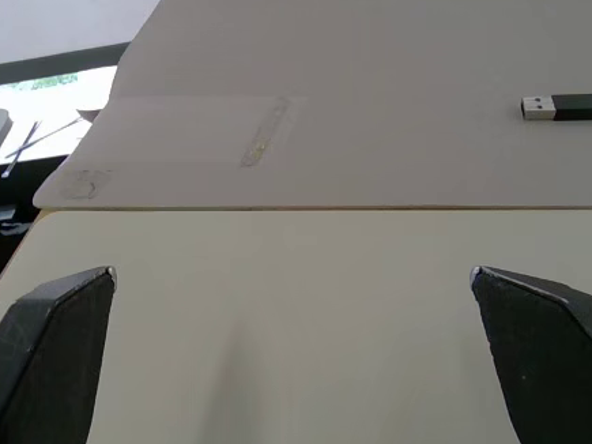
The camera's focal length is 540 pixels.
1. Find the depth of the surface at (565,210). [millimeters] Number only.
209
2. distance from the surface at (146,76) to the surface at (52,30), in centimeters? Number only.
52.3
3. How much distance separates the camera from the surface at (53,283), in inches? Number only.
3.4
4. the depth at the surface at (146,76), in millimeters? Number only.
354
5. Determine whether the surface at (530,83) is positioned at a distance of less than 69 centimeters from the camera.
yep
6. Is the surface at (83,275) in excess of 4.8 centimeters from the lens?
yep
